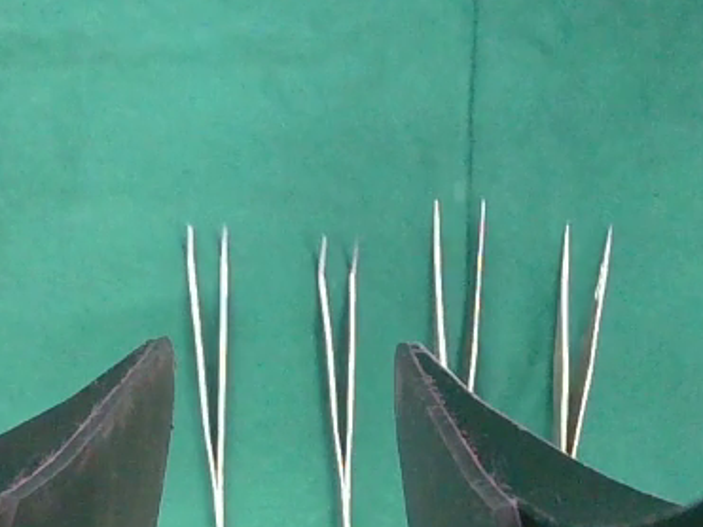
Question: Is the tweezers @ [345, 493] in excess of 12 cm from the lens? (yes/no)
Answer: yes

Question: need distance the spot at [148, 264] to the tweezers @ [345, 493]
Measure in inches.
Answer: 4.4 in

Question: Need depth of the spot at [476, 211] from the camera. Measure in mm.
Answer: 267 mm

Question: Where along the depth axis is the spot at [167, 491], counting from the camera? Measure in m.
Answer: 0.260 m

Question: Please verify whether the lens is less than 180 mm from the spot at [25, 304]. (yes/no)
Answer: no

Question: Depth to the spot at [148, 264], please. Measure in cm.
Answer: 24.5 cm

